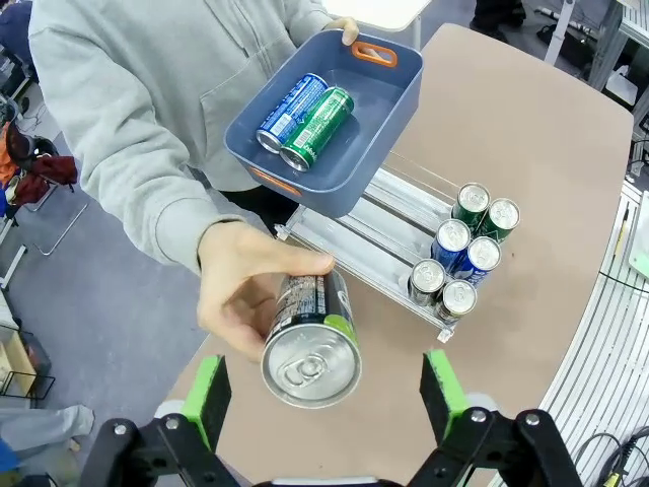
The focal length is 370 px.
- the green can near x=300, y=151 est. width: 0.044 m.
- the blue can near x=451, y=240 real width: 0.046 m.
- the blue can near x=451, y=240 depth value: 0.519 m.
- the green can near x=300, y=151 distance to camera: 0.487 m.
